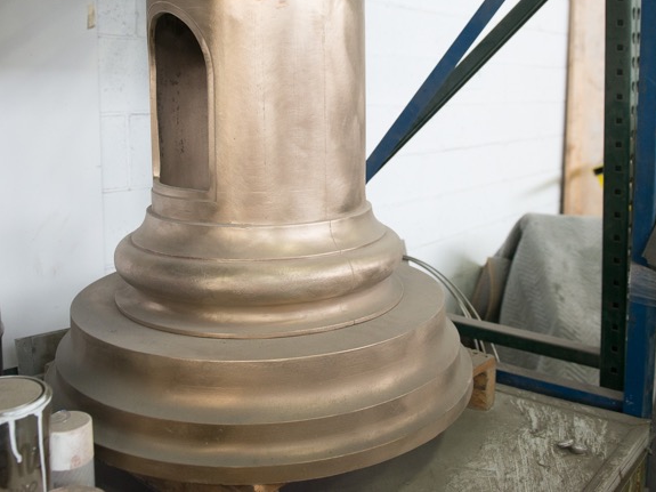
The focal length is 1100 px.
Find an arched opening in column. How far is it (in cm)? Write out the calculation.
Location: (180, 105)
Edge pixels: (173, 16), (187, 187)
Apparent span = √((187 - 173)² + (187 - 16)²) = 172 px
Physical span ≈ 30.3 cm
Depth = focal length · physical span / apparent span = 1100 · 30.3 / 172 = 193.8 cm
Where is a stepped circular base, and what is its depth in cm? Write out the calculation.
Location: (262, 389)
Edge pixels: (54, 396), (468, 386)
Apparent span = √((468 - 54)² + (396 - 386)²) = 414 px
Physical span ≈ 60.8 cm
Depth = focal length · physical span / apparent span = 1100 · 60.8 / 414 = 161.5 cm
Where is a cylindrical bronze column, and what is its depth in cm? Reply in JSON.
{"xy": [260, 219], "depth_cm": 171.0}
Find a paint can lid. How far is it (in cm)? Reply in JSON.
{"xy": [2, 398], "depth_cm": 141.3}
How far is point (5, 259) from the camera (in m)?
2.107
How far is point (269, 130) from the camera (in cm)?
169.5
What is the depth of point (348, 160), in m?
1.780
